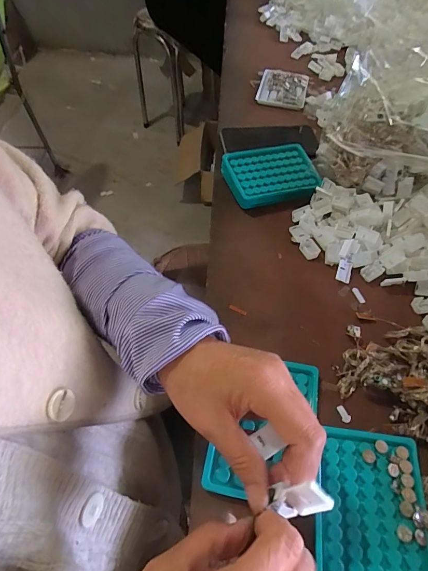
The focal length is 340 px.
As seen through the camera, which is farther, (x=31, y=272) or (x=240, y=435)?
(x=31, y=272)

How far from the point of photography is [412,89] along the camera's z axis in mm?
593

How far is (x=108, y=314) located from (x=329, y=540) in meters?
0.261

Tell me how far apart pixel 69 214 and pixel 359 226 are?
13.79 inches

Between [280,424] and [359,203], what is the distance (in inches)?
15.01

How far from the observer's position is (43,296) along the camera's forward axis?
0.253 m

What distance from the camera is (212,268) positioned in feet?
1.460

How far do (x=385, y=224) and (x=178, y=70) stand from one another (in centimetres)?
168.3

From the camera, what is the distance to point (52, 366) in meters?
0.245

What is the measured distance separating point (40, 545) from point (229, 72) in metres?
0.873

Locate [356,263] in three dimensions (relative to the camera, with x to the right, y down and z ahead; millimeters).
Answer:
(186, -28, 439)

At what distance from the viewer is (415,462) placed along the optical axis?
0.943 feet

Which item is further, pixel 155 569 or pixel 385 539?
pixel 385 539

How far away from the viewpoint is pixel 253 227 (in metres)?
0.490

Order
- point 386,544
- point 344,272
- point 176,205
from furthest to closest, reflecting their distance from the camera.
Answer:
point 176,205 > point 344,272 > point 386,544

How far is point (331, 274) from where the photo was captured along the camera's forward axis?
441 mm

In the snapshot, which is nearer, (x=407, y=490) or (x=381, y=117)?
(x=407, y=490)

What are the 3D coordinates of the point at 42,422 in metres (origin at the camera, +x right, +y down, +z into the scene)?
(-0.116, 0.093, 0.233)

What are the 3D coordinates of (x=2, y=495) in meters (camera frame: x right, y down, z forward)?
(-0.124, 0.124, 0.201)

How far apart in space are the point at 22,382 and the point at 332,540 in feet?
0.871

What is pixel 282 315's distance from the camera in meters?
0.404

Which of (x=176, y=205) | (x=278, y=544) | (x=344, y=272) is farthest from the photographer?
(x=176, y=205)

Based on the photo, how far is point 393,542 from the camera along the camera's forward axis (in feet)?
0.843
